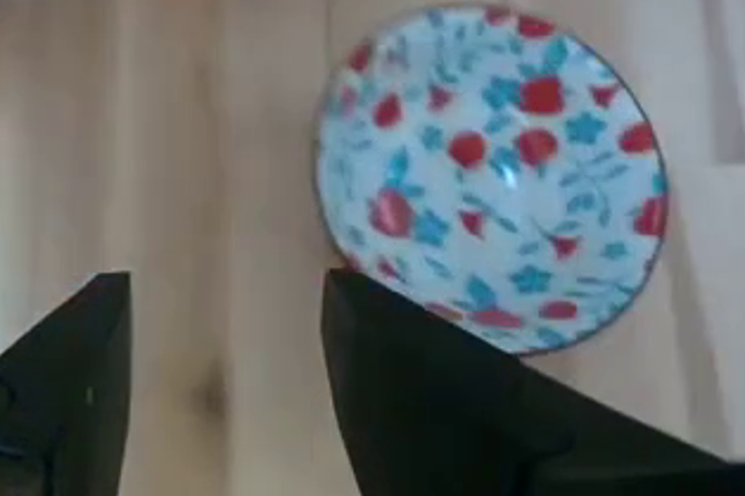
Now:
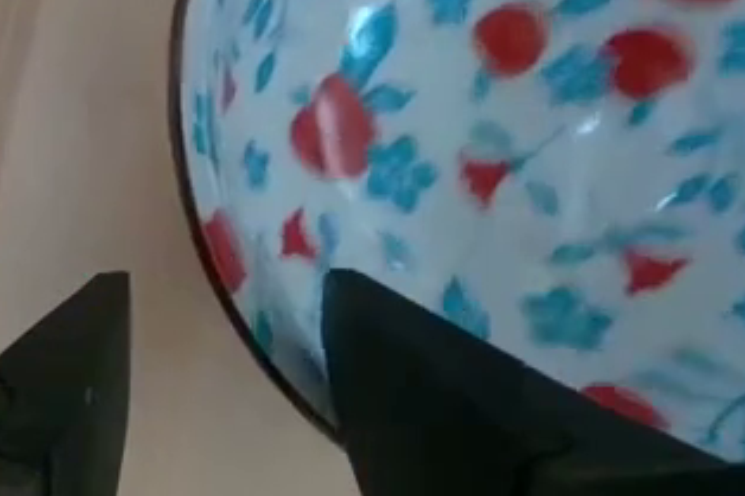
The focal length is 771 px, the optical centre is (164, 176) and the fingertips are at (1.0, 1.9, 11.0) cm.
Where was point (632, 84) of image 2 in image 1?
[531, 159]
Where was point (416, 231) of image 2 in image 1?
[445, 255]
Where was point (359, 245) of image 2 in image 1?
[419, 268]
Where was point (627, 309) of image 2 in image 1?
[558, 267]
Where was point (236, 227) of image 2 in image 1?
[358, 266]
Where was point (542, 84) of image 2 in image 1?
[490, 168]
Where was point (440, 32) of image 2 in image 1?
[431, 154]
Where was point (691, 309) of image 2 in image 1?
[585, 258]
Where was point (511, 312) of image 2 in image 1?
[506, 283]
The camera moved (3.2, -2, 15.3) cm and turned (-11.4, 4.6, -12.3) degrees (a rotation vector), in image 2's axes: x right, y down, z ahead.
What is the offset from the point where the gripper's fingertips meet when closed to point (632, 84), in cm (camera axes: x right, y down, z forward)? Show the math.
Same point in image 1: (531, 159)
Lens distortion: small
Corrected for the turn = (531, 159) rotated by (11.4, -4.6, 12.3) degrees = (474, 79)
Disparity in x = 474 - 632 = -158 px
Pixels from centre = 474 - 164 = 310 px
Depth = (focal length * move right - pixels from centre * move ahead) / disparity = (771 * 3.2 - 310 * 15.3) / (-158) = (2467.2 - 4743) / (-158) = -2275.8 / (-158) = 14.4 cm
Right of the camera = (x - centre x) * depth / focal length = (632 - 164) * 14.4 / 771 = 8.7 cm
Down from the camera = (y - centre y) * depth / focal length = (84 - 176) * 14.4 / 771 = -1.7 cm
Offset = (right, down, depth) - fingertips = (8.7, -1.7, 14.4) - (1.0, 1.9, 11.0) = (7.7, -3.6, 3.4) cm
Between the fingers? no
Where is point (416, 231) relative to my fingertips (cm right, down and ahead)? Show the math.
Same point in image 1: (445, 255)
Lens distortion: small
Corrected for the turn = (445, 255) rotated by (11.4, -4.6, 12.3) degrees = (369, 152)
Disparity in y = 152 - 231 = -79 px
Pixels from centre = 152 - 176 = -24 px
Depth = (focal length * move down - pixels from centre * move ahead) / disparity = (771 * (-2) - (-24) * 15.3) / (-79) = (-1542 - (-367.2)) / (-79) = -1174.8 / (-79) = 14.9 cm
Right of the camera = (x - centre x) * depth / focal length = (416 - 164) * 14.9 / 771 = 4.9 cm
Down from the camera = (y - centre y) * depth / focal length = (231 - 176) * 14.9 / 771 = 1.1 cm
Offset = (right, down, depth) - fingertips = (4.9, 1.1, 14.9) - (1.0, 1.9, 11.0) = (3.9, -0.8, 3.9) cm
Between the fingers? no
